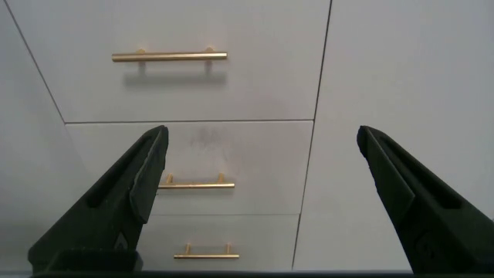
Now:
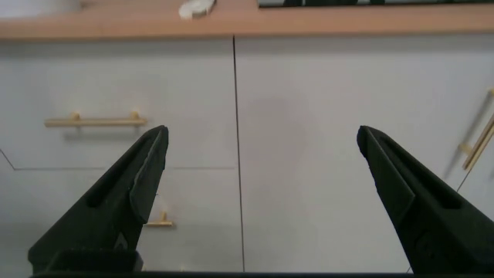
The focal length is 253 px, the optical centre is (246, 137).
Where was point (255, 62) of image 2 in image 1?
out of view
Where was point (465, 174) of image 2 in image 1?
out of view
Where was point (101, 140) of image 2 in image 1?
[166, 84]
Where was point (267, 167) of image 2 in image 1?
[342, 117]
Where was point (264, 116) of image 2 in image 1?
[351, 51]
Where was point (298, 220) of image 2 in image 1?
[361, 183]
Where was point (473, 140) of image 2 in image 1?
out of view
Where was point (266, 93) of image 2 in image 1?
[359, 22]
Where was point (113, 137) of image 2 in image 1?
[181, 79]
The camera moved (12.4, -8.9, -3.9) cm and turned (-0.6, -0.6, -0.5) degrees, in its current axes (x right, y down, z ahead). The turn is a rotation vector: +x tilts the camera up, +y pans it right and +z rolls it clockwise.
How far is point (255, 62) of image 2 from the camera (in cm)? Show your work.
In image 1: out of view, so can't triangulate
Depth by eye ≈ 33.7 cm
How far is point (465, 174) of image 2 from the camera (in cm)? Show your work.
In image 1: out of view, so can't triangulate
Depth by eye ≈ 46.3 cm
